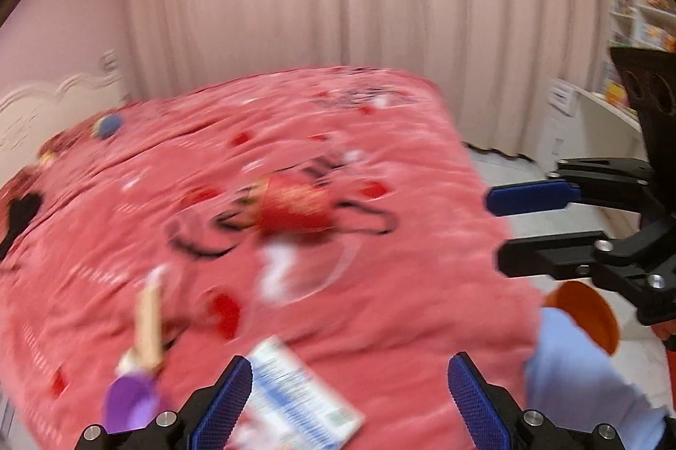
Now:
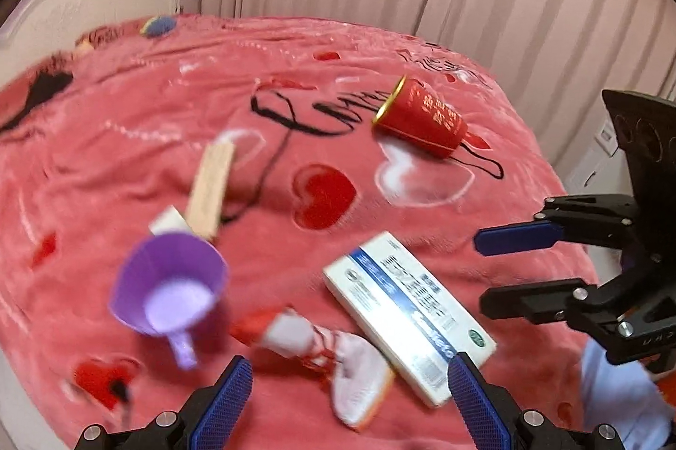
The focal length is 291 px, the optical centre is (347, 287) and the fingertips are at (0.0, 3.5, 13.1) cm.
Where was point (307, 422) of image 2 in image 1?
out of view
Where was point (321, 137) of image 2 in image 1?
[217, 258]
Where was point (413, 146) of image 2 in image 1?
[292, 236]
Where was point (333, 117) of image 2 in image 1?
[229, 229]
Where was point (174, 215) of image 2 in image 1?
[127, 357]
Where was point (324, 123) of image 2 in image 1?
[220, 241]
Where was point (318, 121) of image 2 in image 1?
[216, 240]
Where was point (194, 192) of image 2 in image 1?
[139, 332]
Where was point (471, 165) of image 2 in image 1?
[355, 230]
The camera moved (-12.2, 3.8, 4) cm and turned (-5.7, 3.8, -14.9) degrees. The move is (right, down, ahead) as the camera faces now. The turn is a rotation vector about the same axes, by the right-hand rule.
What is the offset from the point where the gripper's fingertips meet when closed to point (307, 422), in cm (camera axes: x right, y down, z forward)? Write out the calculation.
In image 1: out of view, so can't triangulate
Depth ≈ 13.9 cm
Right of the camera ≈ -2.1 cm
Down from the camera ≈ 7.1 cm
From the fingertips = (right, down, depth) − fingertips = (-2.1, 7.1, 13.9) − (0.0, 3.5, 13.1) = (-2.1, 3.6, 0.8) cm
If I closed now, would that point be between the fingertips? no
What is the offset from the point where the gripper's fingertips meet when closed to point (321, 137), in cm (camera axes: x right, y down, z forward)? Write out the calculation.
In image 1: (217, 258)
Lens distortion: too large to triangulate
Depth ≈ 23.5 cm
Right of the camera ≈ -2.4 cm
Down from the camera ≈ -13.5 cm
From the fingertips = (right, down, depth) − fingertips = (-2.4, -13.5, 23.5) − (0.0, 3.5, 13.1) = (-2.4, -17.0, 10.4) cm
If I closed now, would that point be between the fingertips? no
